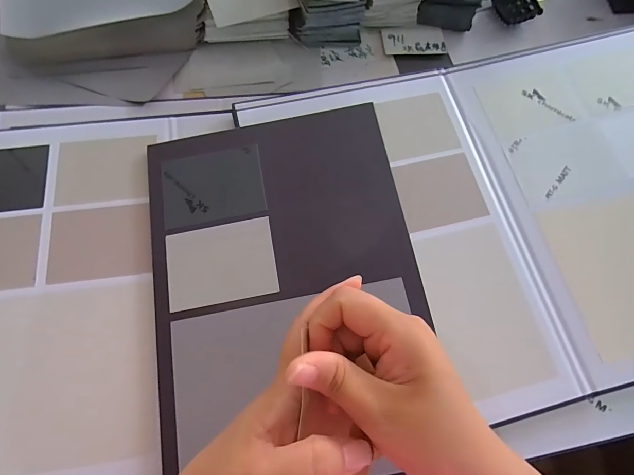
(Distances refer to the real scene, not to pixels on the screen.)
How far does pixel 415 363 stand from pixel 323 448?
0.060m

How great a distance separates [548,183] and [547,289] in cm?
12.5

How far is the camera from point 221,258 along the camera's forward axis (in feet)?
1.113

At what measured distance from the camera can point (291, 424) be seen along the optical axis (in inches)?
7.07

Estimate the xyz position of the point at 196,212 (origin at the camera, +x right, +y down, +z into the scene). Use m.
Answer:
(-0.128, -0.027, 0.355)

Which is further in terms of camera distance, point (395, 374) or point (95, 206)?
point (95, 206)

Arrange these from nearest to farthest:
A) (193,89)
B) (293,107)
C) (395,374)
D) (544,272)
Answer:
1. (395,374)
2. (544,272)
3. (293,107)
4. (193,89)

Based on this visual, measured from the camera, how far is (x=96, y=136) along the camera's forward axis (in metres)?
0.400

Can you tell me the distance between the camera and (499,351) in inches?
12.52

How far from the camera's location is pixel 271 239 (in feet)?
1.127

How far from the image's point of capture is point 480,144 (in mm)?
394

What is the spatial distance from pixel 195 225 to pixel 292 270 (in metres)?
0.114

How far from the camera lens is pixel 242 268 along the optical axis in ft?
1.103

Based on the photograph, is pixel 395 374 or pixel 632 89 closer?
pixel 395 374

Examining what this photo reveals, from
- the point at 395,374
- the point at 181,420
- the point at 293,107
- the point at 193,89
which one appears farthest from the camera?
the point at 193,89

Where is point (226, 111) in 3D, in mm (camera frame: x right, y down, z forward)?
(-111, -154, 408)

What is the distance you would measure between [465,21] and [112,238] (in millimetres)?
551

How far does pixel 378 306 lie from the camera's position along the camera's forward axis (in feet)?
0.591

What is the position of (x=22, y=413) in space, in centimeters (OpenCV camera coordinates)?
(-27.4, 16.4, 31.0)

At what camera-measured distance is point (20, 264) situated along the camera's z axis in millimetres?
394

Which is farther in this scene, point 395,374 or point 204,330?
point 204,330

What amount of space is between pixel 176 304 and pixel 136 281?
0.161 ft

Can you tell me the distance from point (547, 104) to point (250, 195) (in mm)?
379
